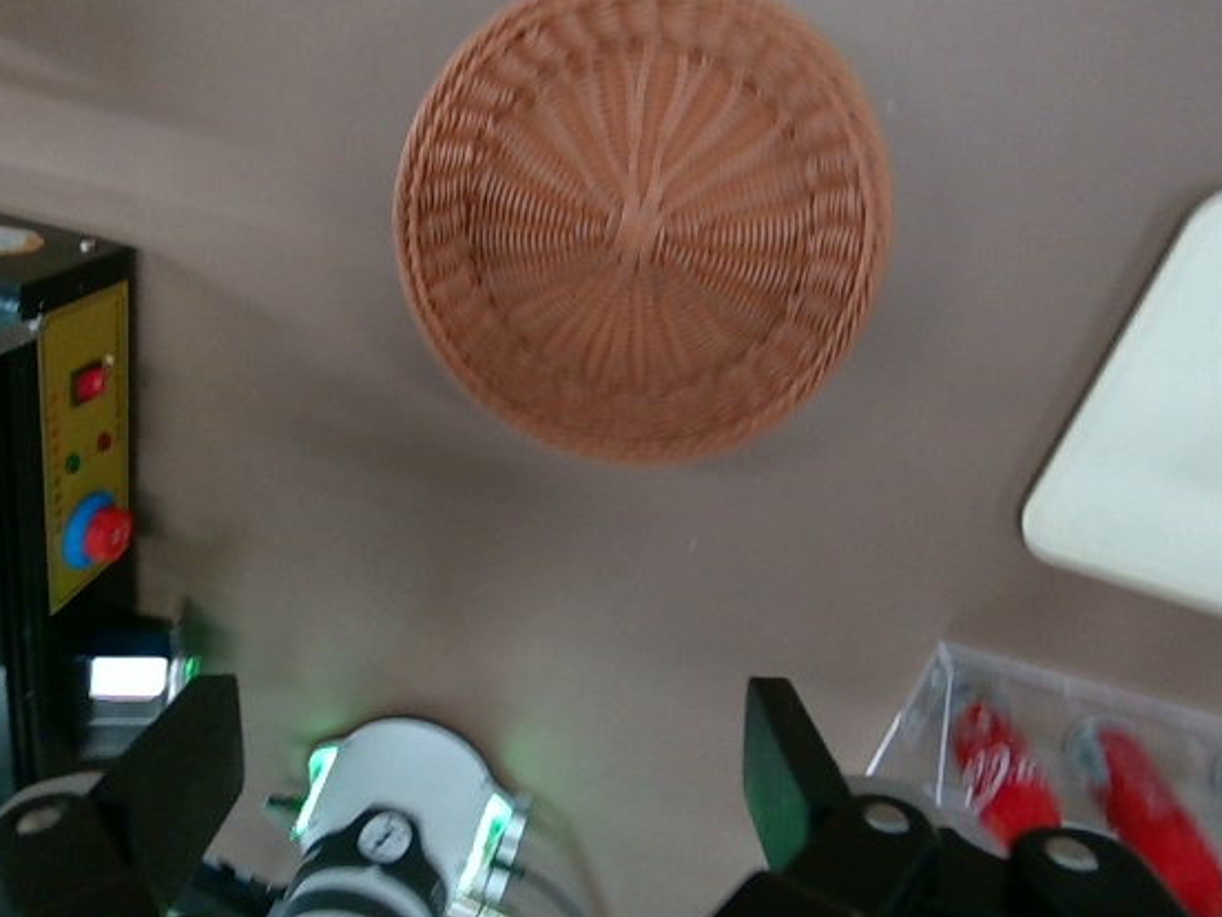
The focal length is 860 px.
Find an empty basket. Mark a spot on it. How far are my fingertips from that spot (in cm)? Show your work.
Where the fingertips would meet: at (500, 689), depth ≈ 16.3 cm
Empty basket: at (643, 238), depth ≈ 55.2 cm
Forward = object depth - fingertip depth = 55.2 - 16.3 = 38.9 cm
Right of the fingertips ≈ 6.3 cm
Down from the fingertips ≈ -16.6 cm
Straight-line distance = √(forward² + right² + down²) = √(38.9² + 6.3² + (-16.6)²) = 42.8 cm
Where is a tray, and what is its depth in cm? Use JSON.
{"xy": [1172, 437], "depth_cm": 56.6}
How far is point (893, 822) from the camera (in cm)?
10.2
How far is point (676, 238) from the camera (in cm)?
54.9
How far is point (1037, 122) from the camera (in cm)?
50.8
